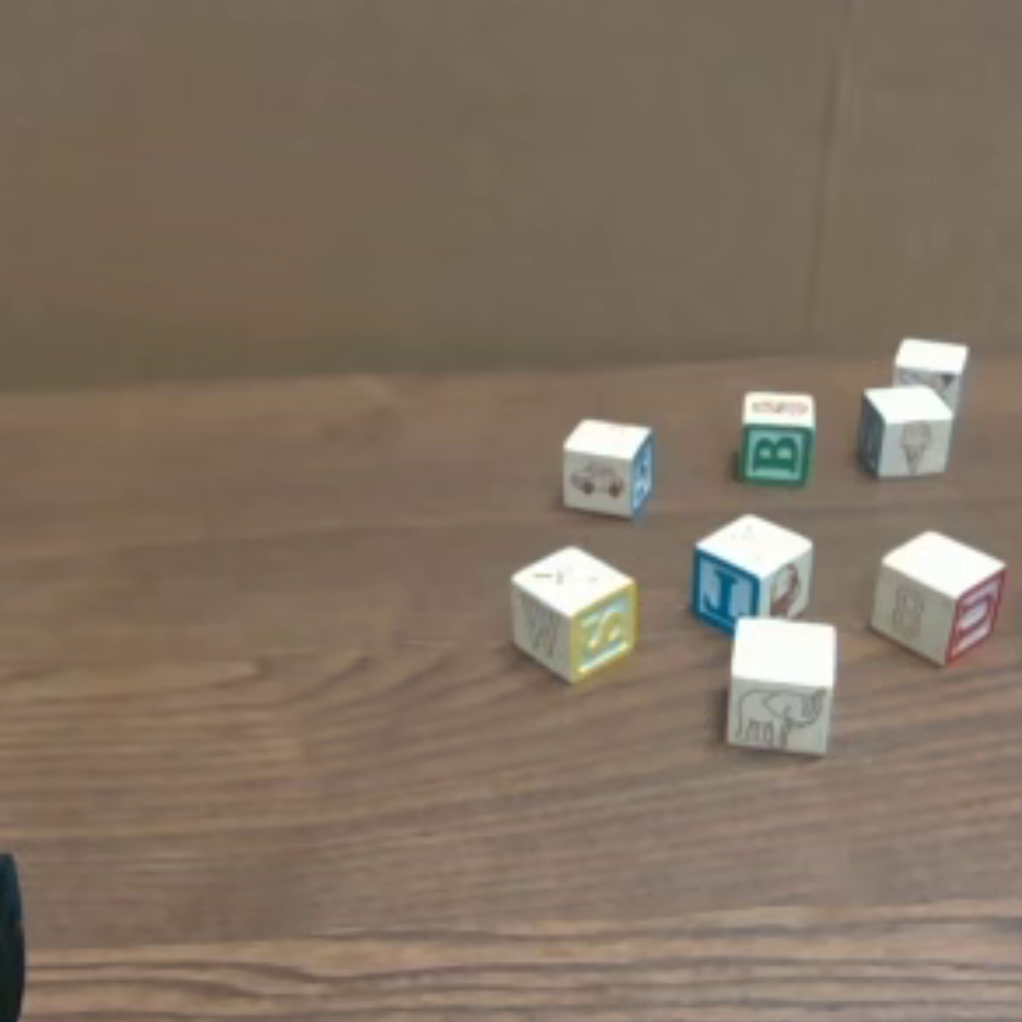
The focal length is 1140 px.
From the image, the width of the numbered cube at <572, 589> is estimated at 45 mm.
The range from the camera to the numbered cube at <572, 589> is 380 mm.
